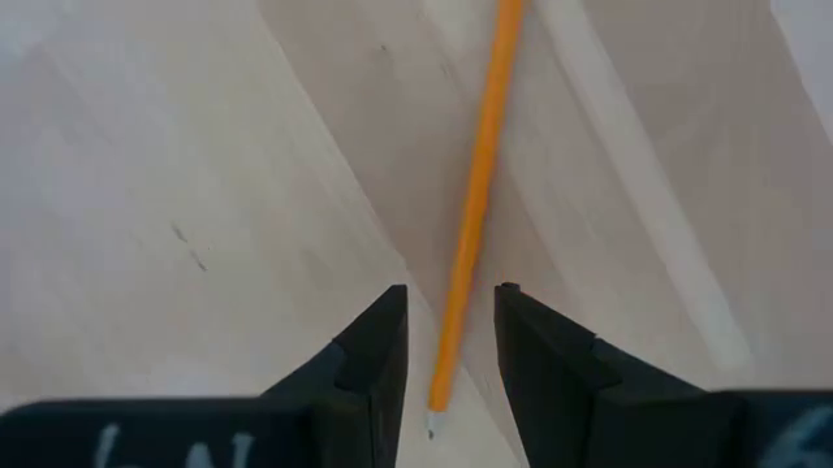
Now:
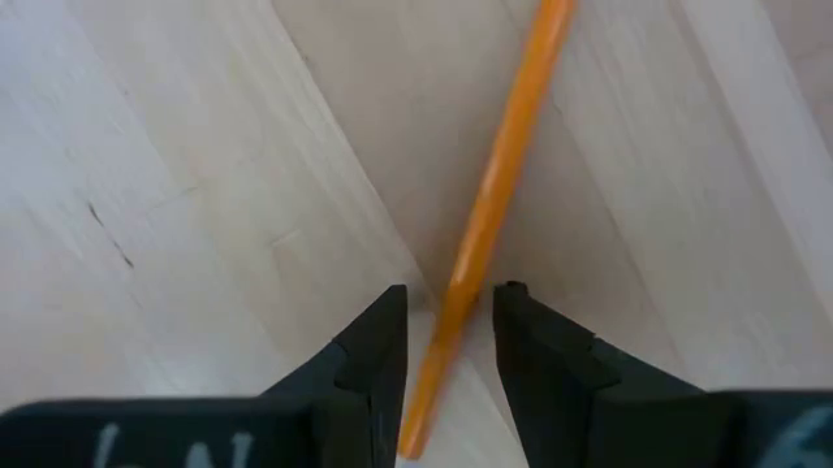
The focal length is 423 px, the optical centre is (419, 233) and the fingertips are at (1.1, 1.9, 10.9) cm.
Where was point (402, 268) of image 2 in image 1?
[398, 272]
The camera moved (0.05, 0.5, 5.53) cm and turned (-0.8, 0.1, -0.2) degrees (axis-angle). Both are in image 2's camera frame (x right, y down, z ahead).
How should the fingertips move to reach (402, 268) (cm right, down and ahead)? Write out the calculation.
Same point in image 1: (398, 272)
Lens distortion: small
Corrected for the turn = (398, 272) rotated by (0.8, -0.1, 0.2) degrees = (397, 266)
Shift in x = 397 − 402 = -5 px, too small to triangulate
Estimated depth ≈ 10.8 cm
Right of the camera = (x − centre x) × depth ÷ focal length = (402 − 419) × 10.8 ÷ 423 = -0.4 cm
Down from the camera = (y − centre y) × depth ÷ focal length = (268 − 233) × 10.8 ÷ 423 = 0.9 cm
From the fingertips = (right, down, depth) − fingertips = (-0.4, 0.9, 10.8) − (1.1, 1.9, 10.9) = (-1.5, -1.0, -0.1) cm
Between the fingers? yes
